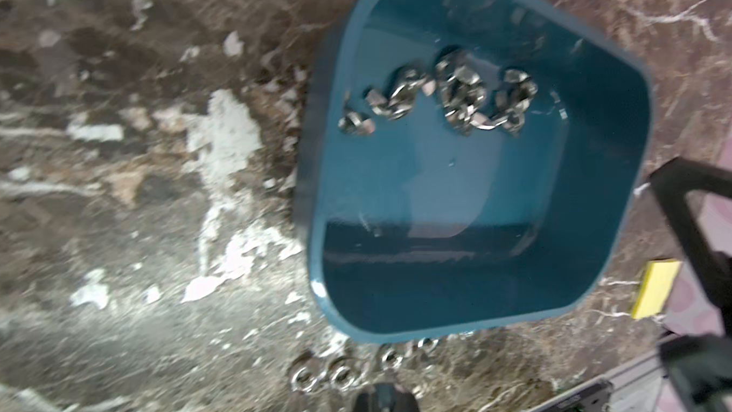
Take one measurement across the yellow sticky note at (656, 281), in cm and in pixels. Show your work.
True size ≈ 8.2 cm
Edges: (642, 318), (666, 259)
Size in the image = √((666 - 642)² + (318 - 259)²) = 64 px
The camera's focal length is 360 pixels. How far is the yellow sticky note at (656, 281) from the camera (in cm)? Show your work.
Distance = focal length · true size / size in the image = 360 · 8.2 / 64 = 46.1 cm
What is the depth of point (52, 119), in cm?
14.5
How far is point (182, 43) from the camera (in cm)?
16.0
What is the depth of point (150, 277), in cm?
17.9
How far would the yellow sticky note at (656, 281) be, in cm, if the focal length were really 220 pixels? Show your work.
Distance = focal length · true size / size in the image = 220 · 8.2 / 64 = 28.2 cm
